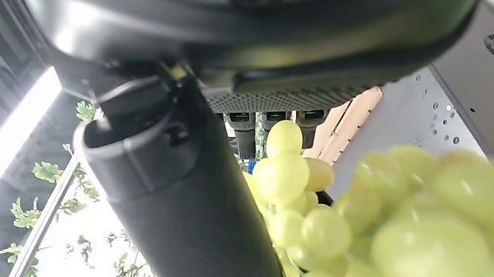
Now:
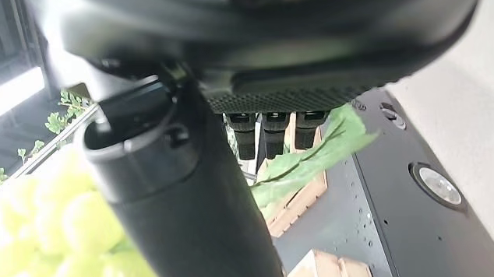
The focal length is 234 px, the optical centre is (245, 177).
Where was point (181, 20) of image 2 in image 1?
on the gripper
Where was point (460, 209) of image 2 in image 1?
out of view
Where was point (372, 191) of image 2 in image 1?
[448, 77]
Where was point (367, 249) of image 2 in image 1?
[452, 148]
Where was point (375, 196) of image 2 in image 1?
[453, 82]
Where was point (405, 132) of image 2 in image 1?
hidden
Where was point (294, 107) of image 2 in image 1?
on the gripper
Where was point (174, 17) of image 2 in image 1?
on the gripper
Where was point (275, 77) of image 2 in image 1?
on the gripper
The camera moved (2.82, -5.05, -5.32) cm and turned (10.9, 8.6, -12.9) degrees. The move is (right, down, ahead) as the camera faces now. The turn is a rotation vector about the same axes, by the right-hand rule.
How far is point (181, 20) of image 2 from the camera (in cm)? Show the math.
Match in image 1: it moves with the camera, so can't triangulate
Estimated depth ≈ 4.1 cm
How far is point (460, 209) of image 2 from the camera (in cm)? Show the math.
Match in image 1: out of view, so can't triangulate
Estimated depth ≈ 62.6 cm
